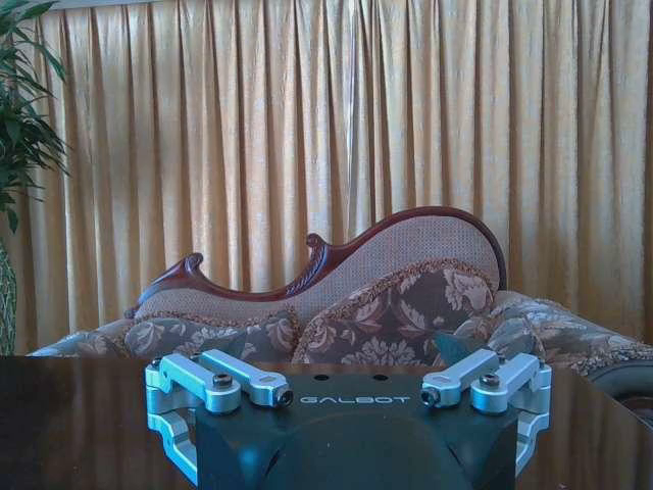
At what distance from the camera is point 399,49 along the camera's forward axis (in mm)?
2222

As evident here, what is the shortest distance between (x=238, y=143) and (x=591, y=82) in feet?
6.440

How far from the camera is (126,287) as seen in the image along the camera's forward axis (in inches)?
97.69

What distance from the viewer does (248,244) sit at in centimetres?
236.3

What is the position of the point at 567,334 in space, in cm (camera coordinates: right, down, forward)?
(62.5, 21.9, 100.6)

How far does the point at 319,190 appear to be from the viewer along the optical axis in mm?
2262

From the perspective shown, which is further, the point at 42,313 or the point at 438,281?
the point at 42,313

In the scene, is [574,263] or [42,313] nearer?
[574,263]

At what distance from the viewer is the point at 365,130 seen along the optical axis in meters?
2.242

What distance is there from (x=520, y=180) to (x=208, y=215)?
1781 millimetres

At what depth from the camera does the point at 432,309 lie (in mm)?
1423

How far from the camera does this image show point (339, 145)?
88.80 inches

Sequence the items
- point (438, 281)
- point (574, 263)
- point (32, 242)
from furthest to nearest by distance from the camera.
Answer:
point (32, 242) → point (574, 263) → point (438, 281)

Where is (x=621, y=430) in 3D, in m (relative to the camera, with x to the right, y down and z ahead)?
(0.311, 0.189, 0.410)

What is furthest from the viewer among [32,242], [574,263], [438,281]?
[32,242]

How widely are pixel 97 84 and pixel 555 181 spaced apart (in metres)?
2.728

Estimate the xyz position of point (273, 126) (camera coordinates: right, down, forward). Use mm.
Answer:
(-275, -704, 2303)

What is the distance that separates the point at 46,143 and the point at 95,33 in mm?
878

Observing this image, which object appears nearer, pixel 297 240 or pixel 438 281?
pixel 438 281

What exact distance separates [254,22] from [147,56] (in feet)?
2.217

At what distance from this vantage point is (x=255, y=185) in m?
2.322

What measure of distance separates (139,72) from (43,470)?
2.524 m

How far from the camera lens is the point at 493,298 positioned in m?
1.452
